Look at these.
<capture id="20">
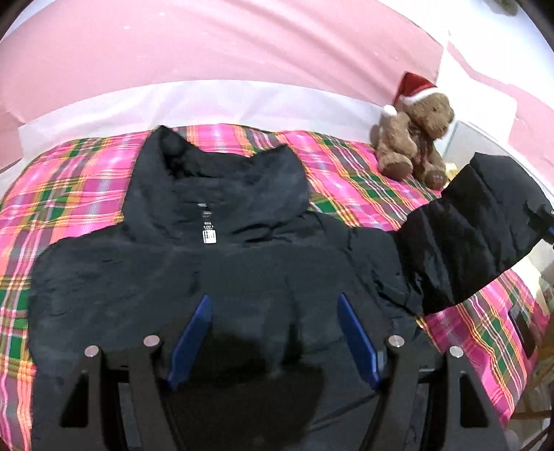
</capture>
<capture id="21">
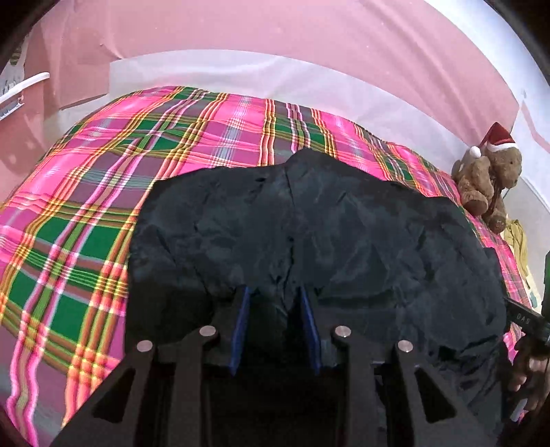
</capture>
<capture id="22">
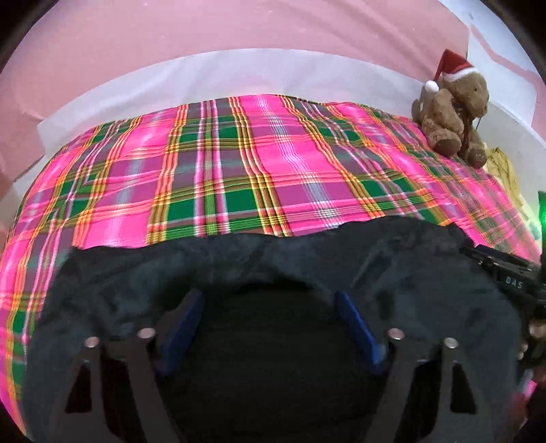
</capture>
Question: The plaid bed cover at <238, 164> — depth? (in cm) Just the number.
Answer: 30.2

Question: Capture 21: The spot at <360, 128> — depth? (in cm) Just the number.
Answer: 56.9

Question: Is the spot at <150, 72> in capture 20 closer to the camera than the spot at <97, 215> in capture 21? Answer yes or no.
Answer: no

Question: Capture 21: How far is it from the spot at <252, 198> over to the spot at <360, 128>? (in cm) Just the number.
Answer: 60.5

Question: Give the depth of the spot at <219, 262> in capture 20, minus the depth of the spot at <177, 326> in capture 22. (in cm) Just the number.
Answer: 17.8

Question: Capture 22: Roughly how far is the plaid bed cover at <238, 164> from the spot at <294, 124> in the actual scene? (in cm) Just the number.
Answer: 18.8

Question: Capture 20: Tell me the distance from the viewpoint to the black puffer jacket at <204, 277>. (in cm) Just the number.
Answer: 23.2

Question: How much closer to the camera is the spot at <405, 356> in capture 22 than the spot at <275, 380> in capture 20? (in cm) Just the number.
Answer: 10.9

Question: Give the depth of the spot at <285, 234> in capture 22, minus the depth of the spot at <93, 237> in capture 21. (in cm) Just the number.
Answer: 7.9

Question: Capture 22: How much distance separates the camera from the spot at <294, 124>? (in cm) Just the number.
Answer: 39.9

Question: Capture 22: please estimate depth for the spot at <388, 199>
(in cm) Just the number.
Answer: 28.0

